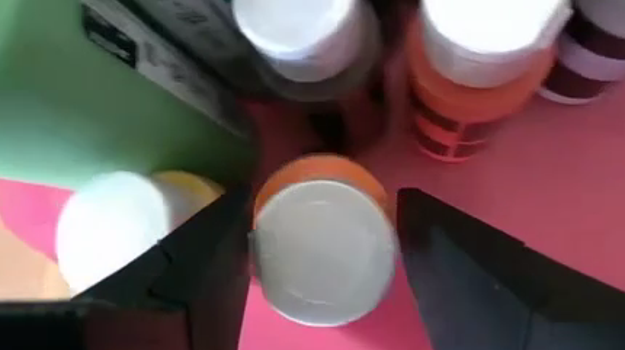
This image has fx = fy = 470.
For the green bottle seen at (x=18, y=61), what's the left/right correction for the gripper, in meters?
left by 0.052
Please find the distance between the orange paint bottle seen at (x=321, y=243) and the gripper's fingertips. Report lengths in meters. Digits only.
0.018
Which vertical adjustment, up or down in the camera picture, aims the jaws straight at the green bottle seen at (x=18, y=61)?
up
